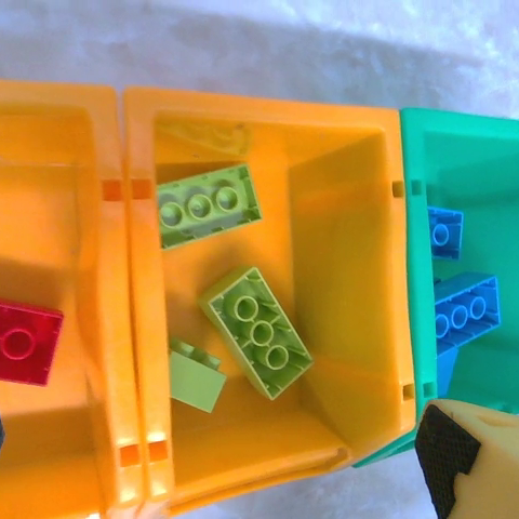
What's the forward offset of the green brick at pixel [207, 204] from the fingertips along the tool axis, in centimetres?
~14.4 cm
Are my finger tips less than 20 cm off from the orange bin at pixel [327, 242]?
yes
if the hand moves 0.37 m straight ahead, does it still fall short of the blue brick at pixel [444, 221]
no
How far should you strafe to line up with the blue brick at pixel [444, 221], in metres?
right: 0.148 m
